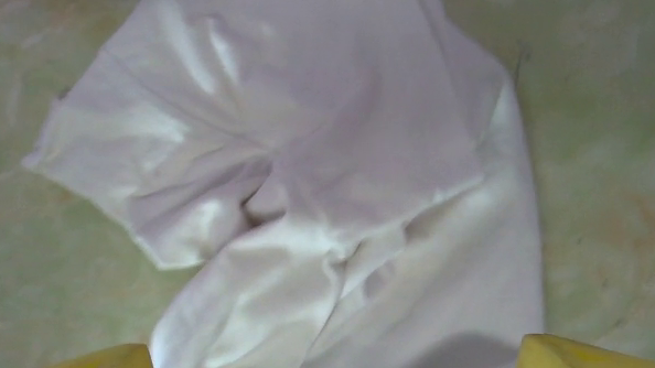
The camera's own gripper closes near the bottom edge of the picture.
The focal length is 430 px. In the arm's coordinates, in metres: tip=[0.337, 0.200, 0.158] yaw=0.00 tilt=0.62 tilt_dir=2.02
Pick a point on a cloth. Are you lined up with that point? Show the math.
Cloth: at (287, 125)
Where the gripper would land if lowered straight down: (413, 289)
Offset right in the image ≈ -0.068 m
Offset up in the image ≈ 0.096 m
Image right, in the arm's axes = (cos(yaw), sin(yaw)) = (cos(0.00), sin(0.00)) = (1.000, 0.000)
Image up, in the arm's axes = (-sin(yaw), cos(yaw)) = (0.000, 1.000)
Move = offset right * image right + offset up * image up = -0.068 * (1.000, 0.000) + 0.096 * (0.000, 1.000) = (-0.068, 0.096) m
New position = tip + move = (0.337, 0.200) + (-0.068, 0.096) = (0.269, 0.296) m
Distance to move = sqrt((-0.068)^2 + 0.096^2) = 0.118 m
Lined up (within 0.02 m)? 0.118 >= 0.02, so no
